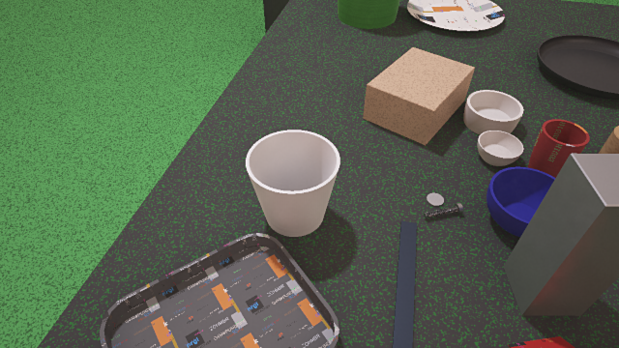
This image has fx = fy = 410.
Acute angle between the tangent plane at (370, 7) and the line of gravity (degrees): 4 degrees
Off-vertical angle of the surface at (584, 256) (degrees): 0 degrees
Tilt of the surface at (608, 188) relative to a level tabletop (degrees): 0 degrees
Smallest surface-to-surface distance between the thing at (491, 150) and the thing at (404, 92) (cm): 5.2 cm
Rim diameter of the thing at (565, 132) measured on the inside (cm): 4.0 cm
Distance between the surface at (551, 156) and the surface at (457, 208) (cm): 11.2 cm
